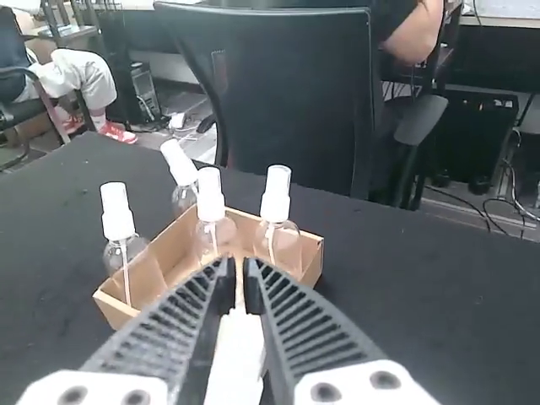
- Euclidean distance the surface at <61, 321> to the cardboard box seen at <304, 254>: 23.6cm.
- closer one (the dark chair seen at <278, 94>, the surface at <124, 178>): The surface at <124, 178>.
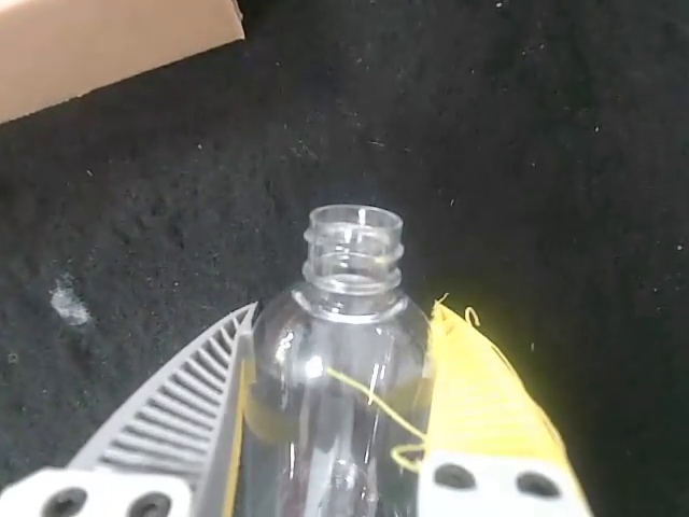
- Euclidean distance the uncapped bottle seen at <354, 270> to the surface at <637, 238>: 10.5cm.
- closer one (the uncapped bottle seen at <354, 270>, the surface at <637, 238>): The uncapped bottle seen at <354, 270>.
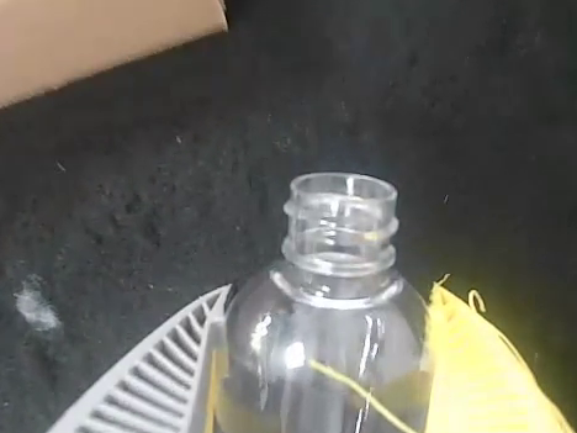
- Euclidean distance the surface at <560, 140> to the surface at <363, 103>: 6.0cm.
